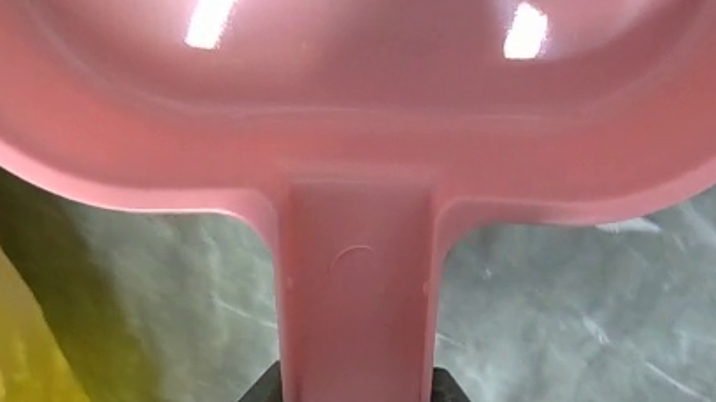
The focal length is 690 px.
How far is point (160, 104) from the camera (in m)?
0.125
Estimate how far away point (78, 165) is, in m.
0.105
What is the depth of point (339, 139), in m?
0.118
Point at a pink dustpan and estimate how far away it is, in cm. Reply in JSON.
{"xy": [372, 65], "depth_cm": 12.6}
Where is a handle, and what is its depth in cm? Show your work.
Position in the image: (357, 262)
Edge pixels: (285, 396), (429, 388)
Apparent span = sqrt((429 - 285)^2 + (396 - 388)^2) = 144 px
Physical span: about 2.4 cm
Distance = focal length * physical span / apparent span = 690 * 2.4 / 144 = 11.5 cm
